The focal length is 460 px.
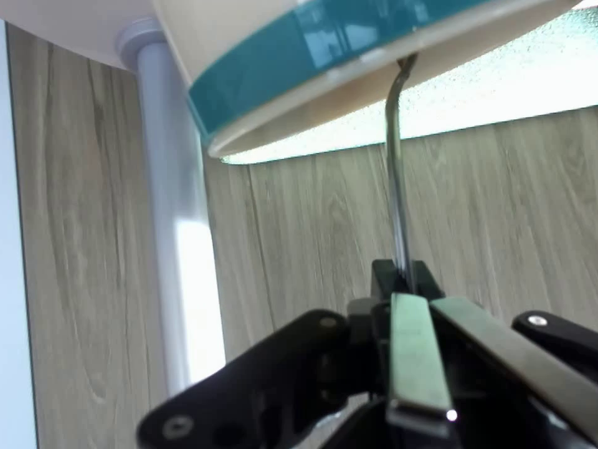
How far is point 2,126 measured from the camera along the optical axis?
66.5 centimetres

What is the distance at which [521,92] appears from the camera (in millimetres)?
579

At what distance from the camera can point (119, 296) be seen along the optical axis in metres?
0.622

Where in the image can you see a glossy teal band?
[304, 43]

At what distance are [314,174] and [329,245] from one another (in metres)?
0.108

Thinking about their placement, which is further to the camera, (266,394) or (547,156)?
(547,156)

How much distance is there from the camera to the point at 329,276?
25.77 inches

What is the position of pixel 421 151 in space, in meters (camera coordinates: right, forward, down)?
(0.181, 0.669, -0.107)

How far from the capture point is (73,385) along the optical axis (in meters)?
0.610

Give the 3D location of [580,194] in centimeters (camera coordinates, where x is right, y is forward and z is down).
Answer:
(40.2, 63.8, -4.3)

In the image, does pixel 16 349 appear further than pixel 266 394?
Yes

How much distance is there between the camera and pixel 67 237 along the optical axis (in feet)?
2.094

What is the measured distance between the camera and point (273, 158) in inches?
26.79

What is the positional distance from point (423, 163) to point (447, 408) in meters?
0.626

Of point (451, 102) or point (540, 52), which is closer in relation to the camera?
point (540, 52)

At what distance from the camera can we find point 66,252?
25.01 inches

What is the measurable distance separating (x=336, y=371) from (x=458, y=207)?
58.3 centimetres

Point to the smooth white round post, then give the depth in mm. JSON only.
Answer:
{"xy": [169, 187], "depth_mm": 194}

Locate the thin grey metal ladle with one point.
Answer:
(396,168)

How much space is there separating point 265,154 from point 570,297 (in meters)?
0.473
